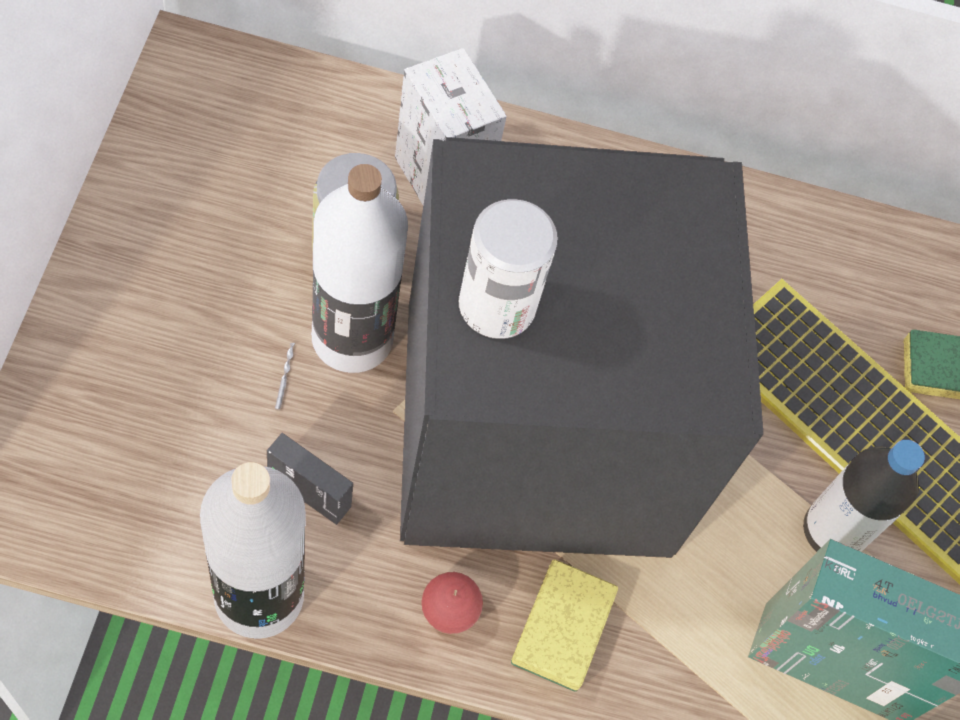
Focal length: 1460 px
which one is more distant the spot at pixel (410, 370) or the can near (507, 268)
spot at pixel (410, 370)
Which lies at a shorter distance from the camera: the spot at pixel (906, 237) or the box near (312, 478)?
box near (312, 478)
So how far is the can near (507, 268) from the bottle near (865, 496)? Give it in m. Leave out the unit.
0.48
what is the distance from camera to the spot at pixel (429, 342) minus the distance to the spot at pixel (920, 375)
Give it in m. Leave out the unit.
-0.38
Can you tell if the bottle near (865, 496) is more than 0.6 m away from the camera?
yes
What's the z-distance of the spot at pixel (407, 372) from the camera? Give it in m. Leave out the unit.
1.53
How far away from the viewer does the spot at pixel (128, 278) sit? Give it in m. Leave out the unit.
1.58
